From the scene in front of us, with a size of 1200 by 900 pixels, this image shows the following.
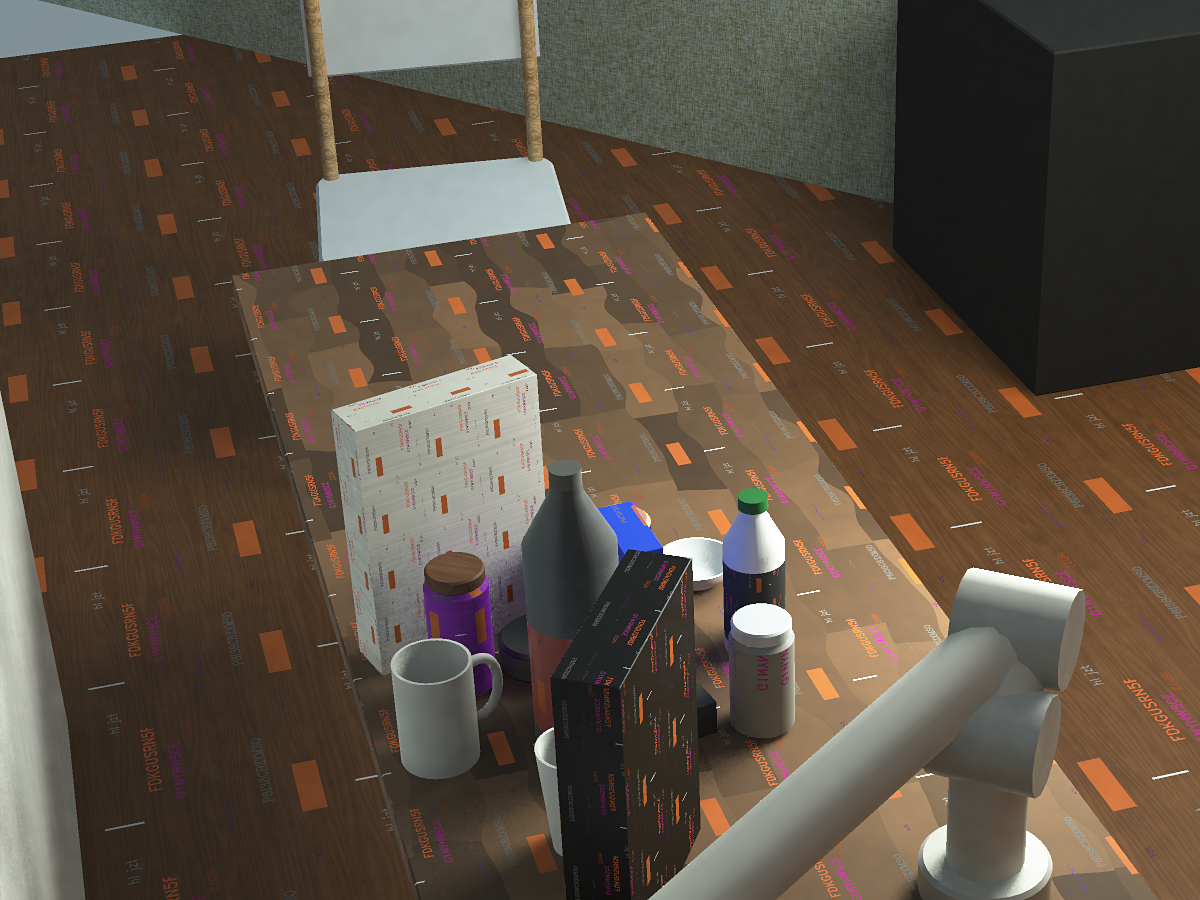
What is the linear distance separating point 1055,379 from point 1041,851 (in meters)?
2.360

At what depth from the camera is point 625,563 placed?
187.2 cm

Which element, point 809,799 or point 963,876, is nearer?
point 809,799

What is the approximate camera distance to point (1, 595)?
2430 mm

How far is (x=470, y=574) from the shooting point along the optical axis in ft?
7.064

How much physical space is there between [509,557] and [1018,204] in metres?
2.105

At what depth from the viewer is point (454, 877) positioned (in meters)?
1.976

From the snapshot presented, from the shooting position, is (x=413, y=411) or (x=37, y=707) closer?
(x=413, y=411)

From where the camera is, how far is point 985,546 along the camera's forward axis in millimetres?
3734

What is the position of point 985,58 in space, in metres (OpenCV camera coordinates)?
(0.722, -0.733, 4.142)

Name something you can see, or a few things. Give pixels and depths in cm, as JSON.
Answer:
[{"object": "box", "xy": [629, 734], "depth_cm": 175.6}]

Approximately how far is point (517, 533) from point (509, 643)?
116 millimetres

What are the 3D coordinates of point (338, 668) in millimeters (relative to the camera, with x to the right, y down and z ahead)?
(-415, 347, 3509)

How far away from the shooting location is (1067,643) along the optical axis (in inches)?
72.16

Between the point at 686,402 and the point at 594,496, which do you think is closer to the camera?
the point at 594,496

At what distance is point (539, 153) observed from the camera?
410.4cm

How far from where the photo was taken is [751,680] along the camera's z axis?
6.868ft

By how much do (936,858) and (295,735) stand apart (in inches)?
64.23
